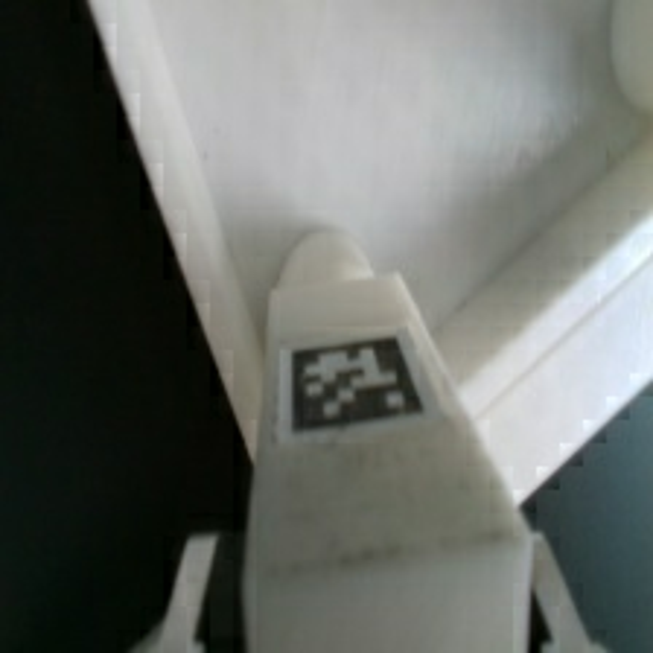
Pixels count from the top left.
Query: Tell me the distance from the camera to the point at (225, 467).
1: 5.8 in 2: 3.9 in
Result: 1: 5.8 in
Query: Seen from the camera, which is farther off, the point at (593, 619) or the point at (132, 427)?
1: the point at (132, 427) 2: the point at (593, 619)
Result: 2: the point at (593, 619)
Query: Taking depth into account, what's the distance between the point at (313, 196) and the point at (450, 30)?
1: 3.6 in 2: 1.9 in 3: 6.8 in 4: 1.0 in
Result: 2: 1.9 in
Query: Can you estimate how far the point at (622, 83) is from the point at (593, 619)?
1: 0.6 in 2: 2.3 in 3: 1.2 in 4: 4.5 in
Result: 4: 4.5 in
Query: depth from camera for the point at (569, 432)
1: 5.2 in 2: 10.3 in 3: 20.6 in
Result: 1: 5.2 in
